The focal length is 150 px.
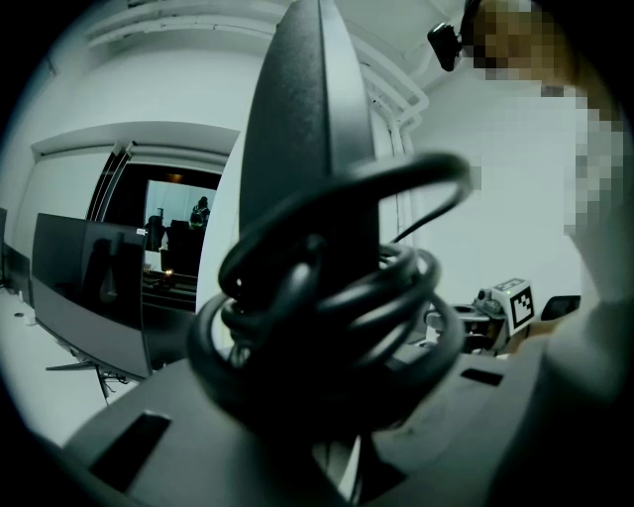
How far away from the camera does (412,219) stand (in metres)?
1.033

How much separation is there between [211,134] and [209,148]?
0.347 ft

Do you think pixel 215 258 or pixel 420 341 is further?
pixel 420 341

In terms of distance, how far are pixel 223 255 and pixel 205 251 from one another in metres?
0.067

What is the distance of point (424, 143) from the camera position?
1.051 meters

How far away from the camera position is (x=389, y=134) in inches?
43.60

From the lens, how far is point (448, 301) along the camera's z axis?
0.840 metres

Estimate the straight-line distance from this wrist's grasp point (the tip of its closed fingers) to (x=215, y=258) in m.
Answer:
0.523

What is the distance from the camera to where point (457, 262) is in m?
0.831

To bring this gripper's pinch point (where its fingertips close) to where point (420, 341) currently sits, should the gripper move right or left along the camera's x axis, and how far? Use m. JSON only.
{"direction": "right", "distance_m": 0.644}

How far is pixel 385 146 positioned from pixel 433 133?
0.560m

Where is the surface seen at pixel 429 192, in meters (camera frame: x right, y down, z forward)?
(0.932, -0.508, 1.029)

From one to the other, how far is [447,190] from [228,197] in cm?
144.1

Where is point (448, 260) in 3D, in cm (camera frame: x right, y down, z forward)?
(95.1, 5.7, 88.8)

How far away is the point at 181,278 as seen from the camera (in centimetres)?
52.1

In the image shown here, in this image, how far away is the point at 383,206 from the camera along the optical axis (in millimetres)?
927

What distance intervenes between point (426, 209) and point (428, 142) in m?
0.707

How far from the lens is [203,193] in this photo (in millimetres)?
646

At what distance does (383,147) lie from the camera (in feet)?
3.391

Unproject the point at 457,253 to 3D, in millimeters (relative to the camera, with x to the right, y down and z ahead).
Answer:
(991, -1, 837)
